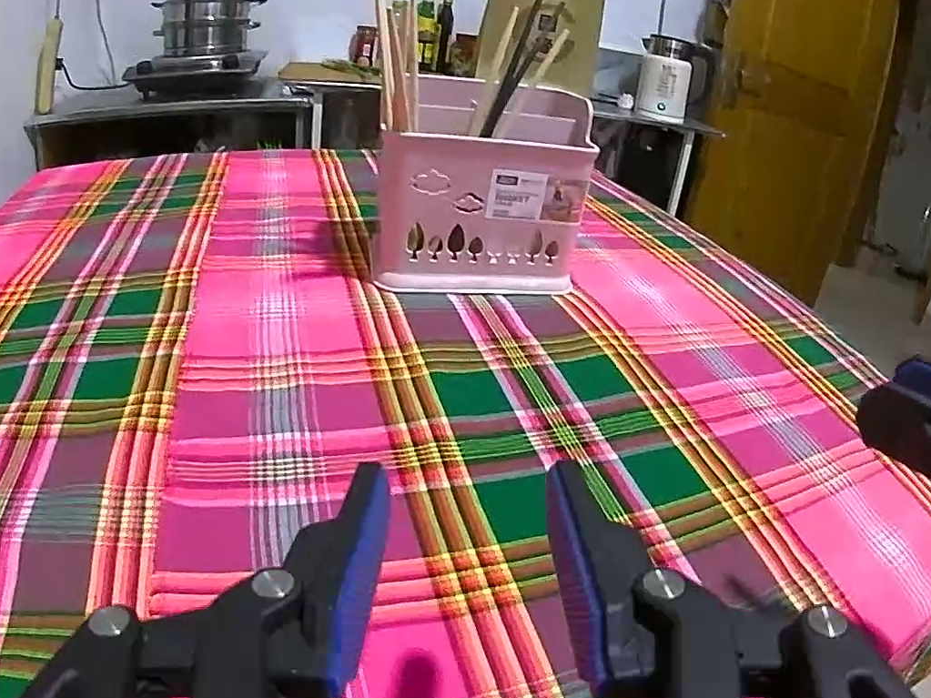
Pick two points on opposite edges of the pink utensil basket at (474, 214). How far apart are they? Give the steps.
True size: about 14.1 cm
Edge pixels: (378, 181), (586, 194)
Size in the image = sqrt((586 - 378)^2 + (194 - 181)^2) = 208 px
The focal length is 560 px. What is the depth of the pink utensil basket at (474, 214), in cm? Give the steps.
Distance = focal length * true size / size in the image = 560 * 14.1 / 208 = 38.0 cm
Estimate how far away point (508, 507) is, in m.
0.229
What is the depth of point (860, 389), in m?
0.341
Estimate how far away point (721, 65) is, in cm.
139.5
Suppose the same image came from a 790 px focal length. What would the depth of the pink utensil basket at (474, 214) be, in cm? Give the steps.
Distance = focal length * true size / size in the image = 790 * 14.1 / 208 = 53.6 cm
